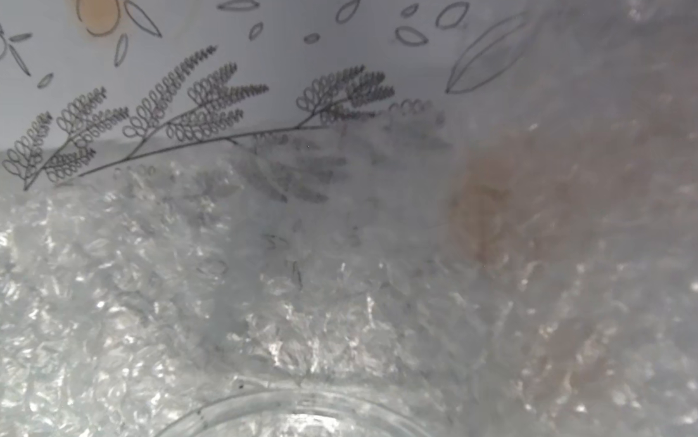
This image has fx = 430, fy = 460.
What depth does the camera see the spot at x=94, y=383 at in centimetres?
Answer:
Approximately 11.0 centimetres
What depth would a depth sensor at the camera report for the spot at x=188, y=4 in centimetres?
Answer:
Approximately 9.6 centimetres
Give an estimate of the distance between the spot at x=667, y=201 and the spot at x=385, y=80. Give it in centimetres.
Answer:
Approximately 6.1 centimetres
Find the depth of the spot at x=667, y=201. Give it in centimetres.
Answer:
Approximately 9.6 centimetres
